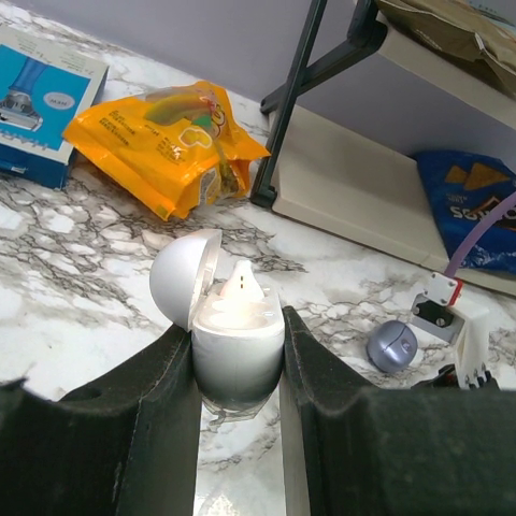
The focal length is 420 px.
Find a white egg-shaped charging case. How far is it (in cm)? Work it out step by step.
Position in the image: (232, 317)
Edges: (184, 236), (266, 397)
Apparent span = √((266 - 184)² + (397 - 236)²) = 181 px
True span ≈ 5.3 cm
Distance = focal length × true span / apparent span = 420 × 5.3 / 181 = 12.3 cm
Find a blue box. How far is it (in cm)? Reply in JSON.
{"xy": [1, 115], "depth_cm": 37.5}
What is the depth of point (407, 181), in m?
0.678
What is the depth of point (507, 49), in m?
0.317
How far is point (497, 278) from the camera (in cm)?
60.8
